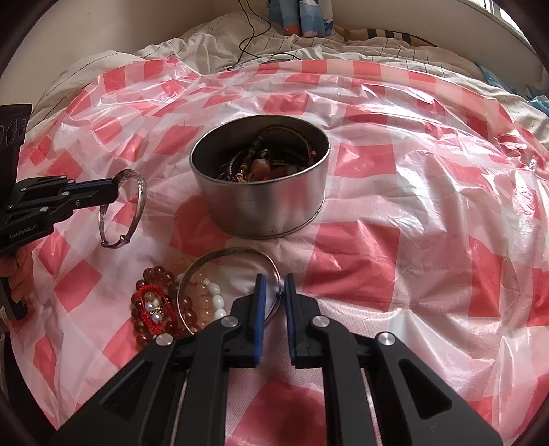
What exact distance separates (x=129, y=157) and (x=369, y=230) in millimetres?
330

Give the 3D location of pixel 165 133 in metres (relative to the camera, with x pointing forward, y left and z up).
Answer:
(0.238, 0.150, 0.132)

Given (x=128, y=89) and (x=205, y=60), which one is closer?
(x=128, y=89)

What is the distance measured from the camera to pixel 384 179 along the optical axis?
0.153 metres

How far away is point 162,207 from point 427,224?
21.5 cm

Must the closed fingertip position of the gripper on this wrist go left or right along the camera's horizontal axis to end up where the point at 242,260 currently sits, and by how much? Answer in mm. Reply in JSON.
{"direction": "left", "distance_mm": 22}

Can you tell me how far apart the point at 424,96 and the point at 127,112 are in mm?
537

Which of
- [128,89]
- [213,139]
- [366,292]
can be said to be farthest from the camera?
[128,89]

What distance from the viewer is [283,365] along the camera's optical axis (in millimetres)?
96

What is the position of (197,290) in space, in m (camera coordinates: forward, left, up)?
(0.130, 0.052, -0.039)

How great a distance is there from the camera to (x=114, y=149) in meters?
0.260

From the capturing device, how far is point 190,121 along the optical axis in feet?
0.801

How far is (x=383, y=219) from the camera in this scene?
131 millimetres

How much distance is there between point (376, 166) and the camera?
0.166m

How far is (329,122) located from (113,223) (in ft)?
0.893

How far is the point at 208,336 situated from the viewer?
6.8 cm

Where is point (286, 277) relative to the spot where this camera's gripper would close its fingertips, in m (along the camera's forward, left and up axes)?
(-0.014, -0.005, 0.010)

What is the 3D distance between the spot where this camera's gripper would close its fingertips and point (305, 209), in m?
0.054

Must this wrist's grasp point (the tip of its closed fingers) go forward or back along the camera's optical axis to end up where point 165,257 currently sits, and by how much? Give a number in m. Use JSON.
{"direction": "forward", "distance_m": 0.021}

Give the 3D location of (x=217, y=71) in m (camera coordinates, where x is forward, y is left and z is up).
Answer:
(0.514, 0.184, 0.505)

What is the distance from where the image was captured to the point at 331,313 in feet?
0.351

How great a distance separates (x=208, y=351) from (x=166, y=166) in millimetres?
217

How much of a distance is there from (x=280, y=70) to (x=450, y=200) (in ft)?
1.439

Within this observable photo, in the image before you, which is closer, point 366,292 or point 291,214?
point 366,292

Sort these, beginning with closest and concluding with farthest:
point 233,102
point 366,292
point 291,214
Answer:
1. point 366,292
2. point 291,214
3. point 233,102

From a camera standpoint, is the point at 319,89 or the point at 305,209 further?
the point at 319,89

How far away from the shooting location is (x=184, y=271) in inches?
5.48
